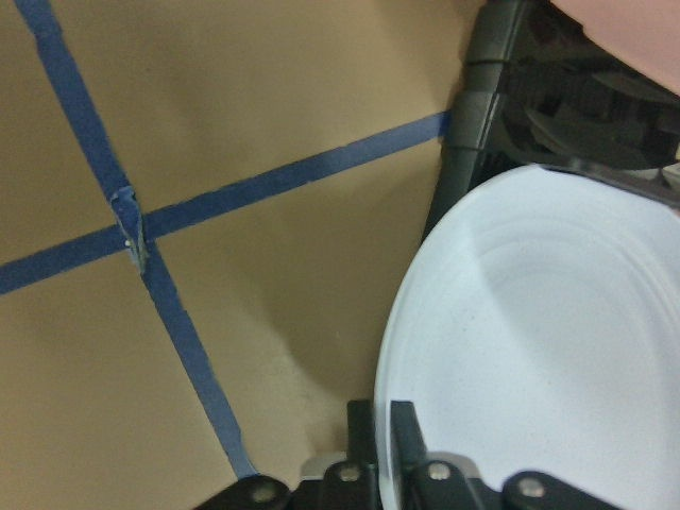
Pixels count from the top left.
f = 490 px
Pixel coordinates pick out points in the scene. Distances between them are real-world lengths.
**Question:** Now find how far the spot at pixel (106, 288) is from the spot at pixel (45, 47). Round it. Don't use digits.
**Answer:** Eight centimetres.

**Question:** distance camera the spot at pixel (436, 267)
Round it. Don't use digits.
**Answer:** Seventeen centimetres.

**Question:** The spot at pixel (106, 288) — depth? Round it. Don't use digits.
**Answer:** Eighteen centimetres.

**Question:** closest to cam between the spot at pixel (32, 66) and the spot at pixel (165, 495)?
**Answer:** The spot at pixel (32, 66).

